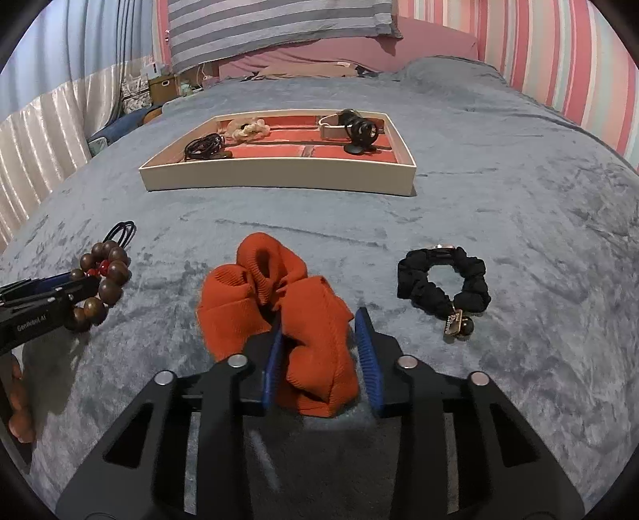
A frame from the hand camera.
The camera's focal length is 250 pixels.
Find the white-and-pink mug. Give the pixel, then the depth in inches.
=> no white-and-pink mug in view
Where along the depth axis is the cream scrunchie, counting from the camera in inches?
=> 13.6 inches
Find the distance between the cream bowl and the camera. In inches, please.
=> cream bowl not found
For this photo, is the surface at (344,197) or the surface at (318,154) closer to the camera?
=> the surface at (344,197)
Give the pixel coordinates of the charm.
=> (454,323)
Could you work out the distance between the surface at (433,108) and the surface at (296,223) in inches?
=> 27.3 inches
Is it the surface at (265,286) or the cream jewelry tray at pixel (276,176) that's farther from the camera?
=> the cream jewelry tray at pixel (276,176)
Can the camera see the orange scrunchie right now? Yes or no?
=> yes
